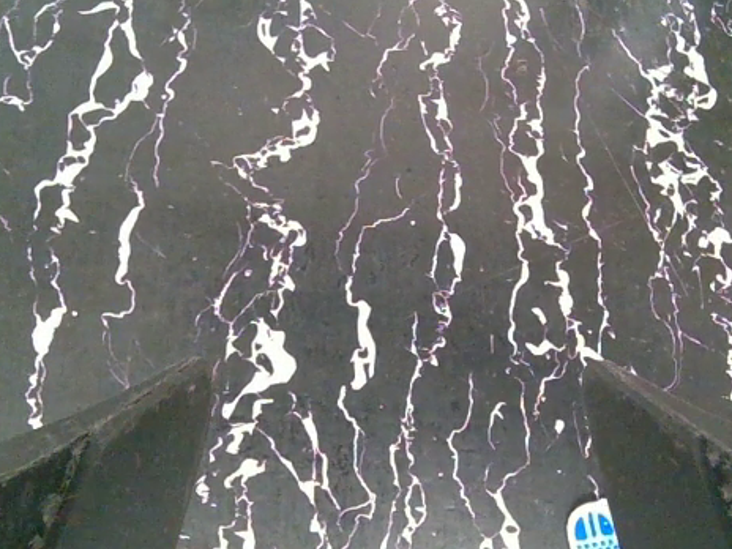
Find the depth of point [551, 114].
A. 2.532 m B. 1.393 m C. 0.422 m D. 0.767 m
C
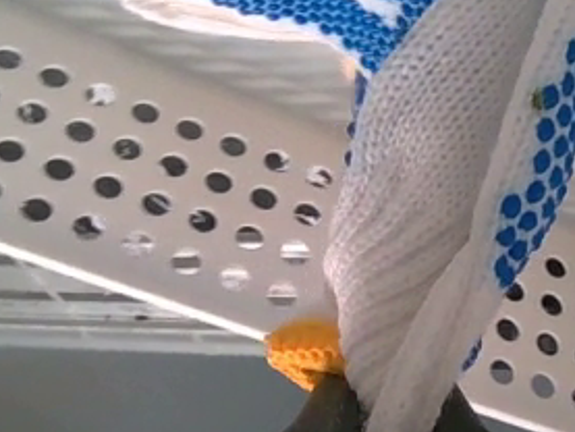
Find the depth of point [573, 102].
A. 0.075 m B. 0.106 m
B
